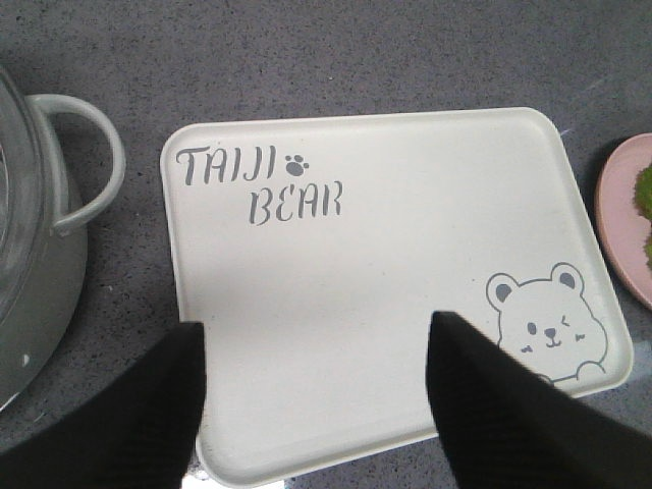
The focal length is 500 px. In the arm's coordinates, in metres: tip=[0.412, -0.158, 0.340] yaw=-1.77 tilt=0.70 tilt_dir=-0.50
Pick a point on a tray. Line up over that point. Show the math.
Tray: at (322, 233)
Where the gripper would land: (215, 361)
Offset right in the picture ≈ 0.079 m
Offset up in the picture ≈ 0.100 m
Picture right, in the arm's axes = (cos(yaw), sin(yaw)) = (cos(-1.77), sin(-1.77)) = (-0.198, -0.980)
Picture up, in the arm's axes = (-sin(yaw), cos(yaw)) = (0.980, -0.198)
Move = offset right × picture right + offset up × picture up = 0.079 × (-0.198, -0.980) + 0.100 × (0.980, -0.198) = (0.082, -0.097) m
New position = tip + move = (0.412, -0.158) + (0.082, -0.097) = (0.494, -0.255) m
Length of the move = √(0.082² + (-0.097)²) = 0.127 m
Lined up before the move (within 0.02 m)? 0.127 ≥ 0.02, so no
